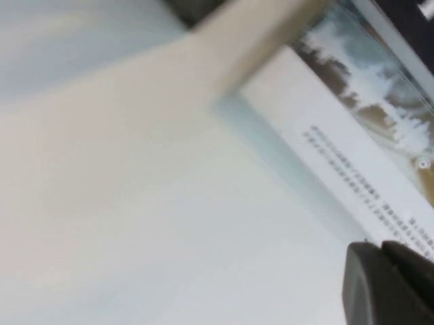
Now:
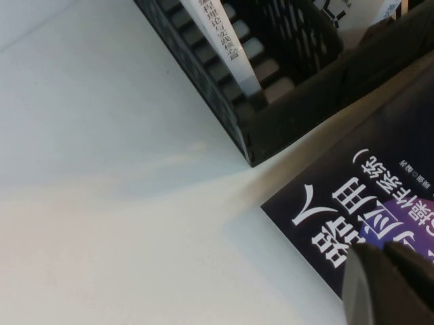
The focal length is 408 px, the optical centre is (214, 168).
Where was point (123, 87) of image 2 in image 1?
out of view
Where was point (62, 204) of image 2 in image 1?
out of view
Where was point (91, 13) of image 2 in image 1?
out of view
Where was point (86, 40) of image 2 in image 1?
out of view
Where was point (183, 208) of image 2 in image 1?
[114, 100]
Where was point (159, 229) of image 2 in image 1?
[80, 135]
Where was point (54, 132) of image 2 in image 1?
out of view
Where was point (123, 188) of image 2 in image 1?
[11, 69]
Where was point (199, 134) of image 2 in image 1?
out of view
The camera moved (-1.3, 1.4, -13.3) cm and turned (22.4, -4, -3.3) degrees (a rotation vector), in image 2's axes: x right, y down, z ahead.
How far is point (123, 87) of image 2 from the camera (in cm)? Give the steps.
In image 1: out of view, so can't triangulate
Depth ≈ 41.2 cm
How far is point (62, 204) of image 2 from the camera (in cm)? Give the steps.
In image 1: out of view, so can't triangulate
Depth ≈ 38.2 cm
